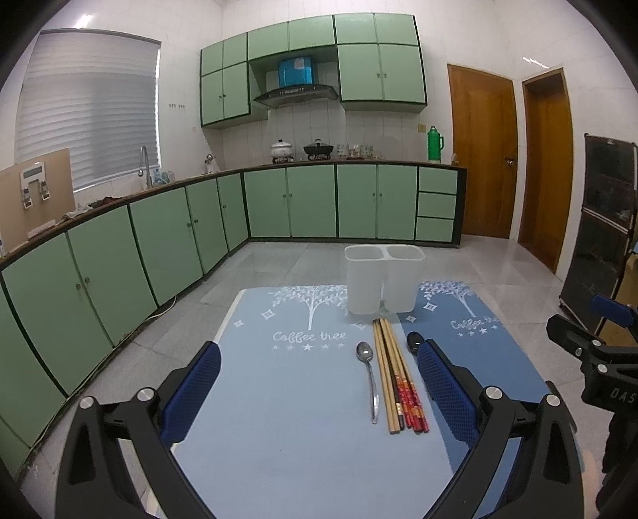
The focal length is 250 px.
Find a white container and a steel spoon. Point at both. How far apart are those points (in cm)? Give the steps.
White container: at (366, 265), depth ≈ 42.9 cm
Steel spoon: at (364, 352), depth ≈ 38.0 cm
Difference in the image plane ≈ 14.2 cm
Depth difference = 42.9 − 38.0 = 4.9 cm
Distance = √(difference in the image plane² + depth difference²) = √(14.2² + 4.9²) = 15.0 cm
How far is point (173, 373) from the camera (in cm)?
7.8
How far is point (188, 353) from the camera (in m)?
1.059
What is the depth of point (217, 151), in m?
2.534
